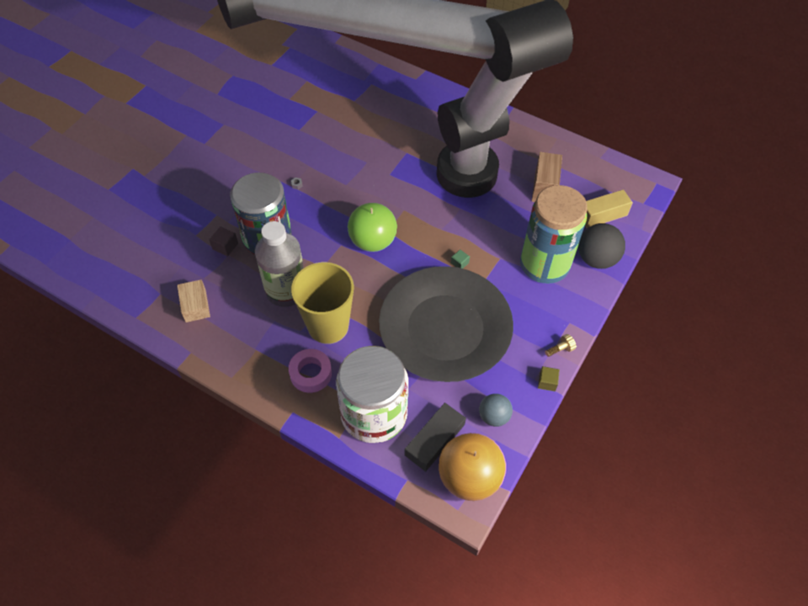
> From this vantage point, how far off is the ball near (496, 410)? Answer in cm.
98.9 cm
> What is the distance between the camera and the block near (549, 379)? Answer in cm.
103.2 cm
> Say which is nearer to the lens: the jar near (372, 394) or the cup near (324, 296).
the jar
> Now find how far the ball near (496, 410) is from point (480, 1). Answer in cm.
233.3 cm
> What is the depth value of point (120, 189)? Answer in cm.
122.7 cm
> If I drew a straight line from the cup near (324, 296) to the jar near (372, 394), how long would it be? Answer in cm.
21.6 cm
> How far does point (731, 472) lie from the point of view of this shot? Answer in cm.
196.9 cm
